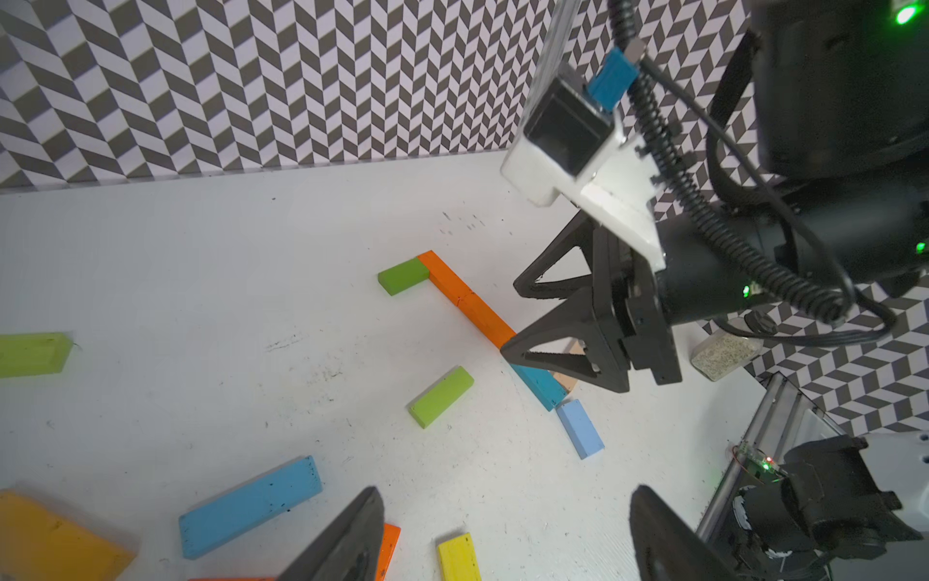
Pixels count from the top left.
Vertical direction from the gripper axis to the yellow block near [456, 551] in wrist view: Down
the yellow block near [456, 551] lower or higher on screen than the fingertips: Lower
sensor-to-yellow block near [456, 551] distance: 271 mm
